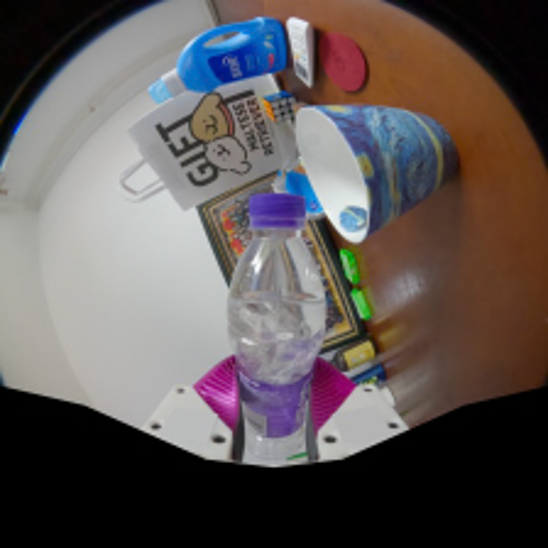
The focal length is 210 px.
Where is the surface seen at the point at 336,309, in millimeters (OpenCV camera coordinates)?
(184, 111, 622)

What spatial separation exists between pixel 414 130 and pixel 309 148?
82 mm

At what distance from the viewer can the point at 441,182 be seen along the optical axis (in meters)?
0.10

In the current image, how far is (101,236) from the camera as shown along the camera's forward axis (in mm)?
720

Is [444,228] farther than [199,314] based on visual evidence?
No

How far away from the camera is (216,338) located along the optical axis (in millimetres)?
725

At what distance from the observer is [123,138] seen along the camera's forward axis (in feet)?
2.26

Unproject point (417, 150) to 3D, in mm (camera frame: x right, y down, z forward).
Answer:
(79, -68, 84)

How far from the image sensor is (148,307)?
2.392ft

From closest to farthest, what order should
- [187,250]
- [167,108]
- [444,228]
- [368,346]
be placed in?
[444,228] < [167,108] < [368,346] < [187,250]

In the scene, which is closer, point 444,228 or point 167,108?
point 444,228

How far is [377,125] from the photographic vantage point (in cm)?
7.8

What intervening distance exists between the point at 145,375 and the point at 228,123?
1001 mm

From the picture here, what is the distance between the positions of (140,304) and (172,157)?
1.963ft

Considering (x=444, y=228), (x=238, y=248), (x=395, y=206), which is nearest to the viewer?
(x=395, y=206)

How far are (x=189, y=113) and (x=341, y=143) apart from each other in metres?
0.37

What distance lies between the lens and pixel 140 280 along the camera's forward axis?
0.72m

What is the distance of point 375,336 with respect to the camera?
1.737 ft

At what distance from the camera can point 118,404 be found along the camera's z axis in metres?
0.77

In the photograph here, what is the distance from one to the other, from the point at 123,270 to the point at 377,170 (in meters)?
0.94

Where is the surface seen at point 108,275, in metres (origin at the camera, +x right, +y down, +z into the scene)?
(-0.735, 0.011, 0.728)

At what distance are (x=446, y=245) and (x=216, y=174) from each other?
50.1cm

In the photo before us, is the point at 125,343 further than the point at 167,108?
Yes
